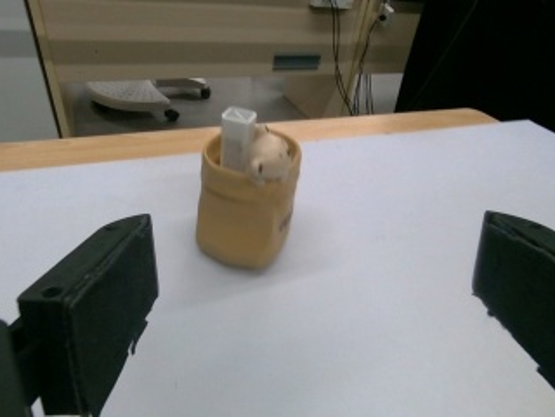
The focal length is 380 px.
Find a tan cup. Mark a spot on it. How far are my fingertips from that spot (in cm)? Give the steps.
Where the fingertips would meet: pixel (306, 233), depth: about 11.4 cm
Tan cup: pixel (245, 209), depth: about 24.9 cm
Ahead = object depth - fingertip depth = 24.9 - 11.4 = 13.5 cm
Right of the fingertips: about -2.9 cm
Down from the fingertips: about -0.7 cm
Straight-line distance = sqrt(ahead^2 + right^2 + down^2) = sqrt(13.5^2 + (-2.9)^2 + (-0.7)^2) = 13.8 cm
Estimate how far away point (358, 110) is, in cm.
184.8
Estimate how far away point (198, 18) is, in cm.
128.3
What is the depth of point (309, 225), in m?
0.33
